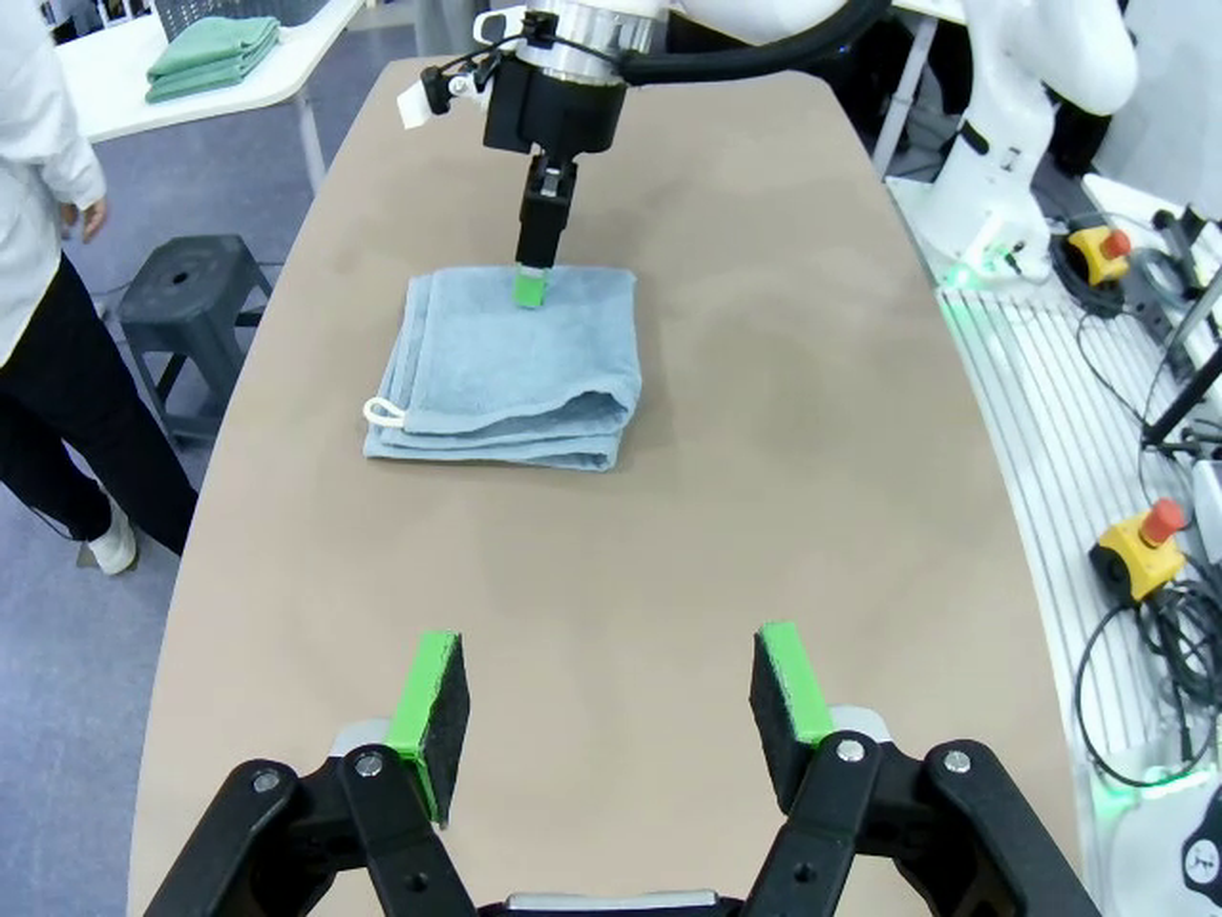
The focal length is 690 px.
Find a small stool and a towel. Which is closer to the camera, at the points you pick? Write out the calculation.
Small stool: pixel (180, 310), depth ~ 116.2 cm
Towel: pixel (489, 381), depth ~ 49.6 cm
Comparison: 49.6 < 116.2
Closer: towel
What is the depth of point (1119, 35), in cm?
47.3
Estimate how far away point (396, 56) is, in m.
2.55
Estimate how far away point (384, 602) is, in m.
0.40
